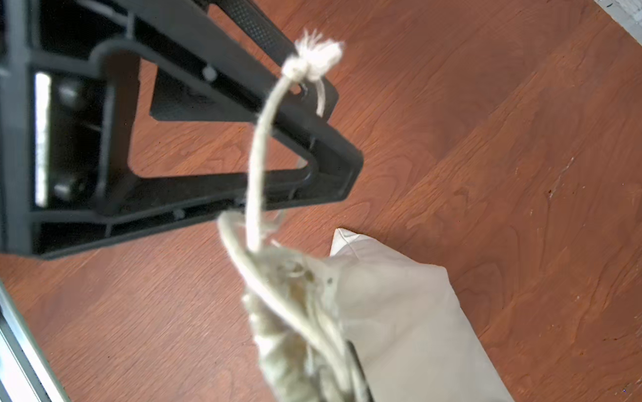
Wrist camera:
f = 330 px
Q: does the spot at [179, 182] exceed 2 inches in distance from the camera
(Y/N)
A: Y.
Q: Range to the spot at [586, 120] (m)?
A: 0.364 meters.
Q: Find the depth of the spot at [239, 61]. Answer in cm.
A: 7.0 centimeters.
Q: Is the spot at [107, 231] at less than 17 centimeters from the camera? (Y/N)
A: Y.
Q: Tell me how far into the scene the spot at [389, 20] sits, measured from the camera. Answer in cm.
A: 38.2 centimeters.
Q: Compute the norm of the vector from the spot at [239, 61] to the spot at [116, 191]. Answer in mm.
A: 42 millimeters.
